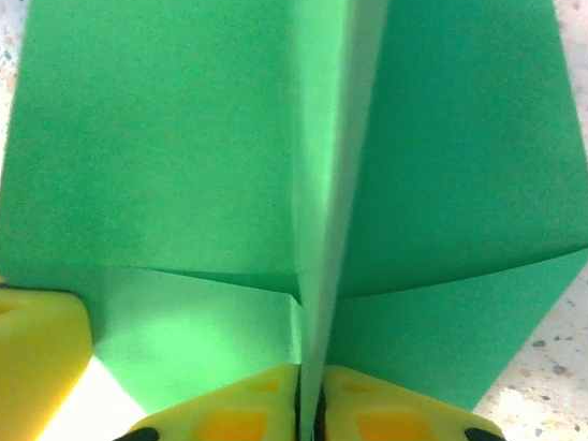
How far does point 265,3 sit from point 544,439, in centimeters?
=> Roughly 10.4 cm.
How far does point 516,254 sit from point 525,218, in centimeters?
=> Roughly 0.7 cm.
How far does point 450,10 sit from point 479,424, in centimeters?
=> Roughly 7.0 cm.
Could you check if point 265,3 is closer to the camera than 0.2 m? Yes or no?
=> Yes.
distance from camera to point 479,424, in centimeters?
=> Maybe 6.2 cm.
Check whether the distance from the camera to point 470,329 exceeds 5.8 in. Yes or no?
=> No.
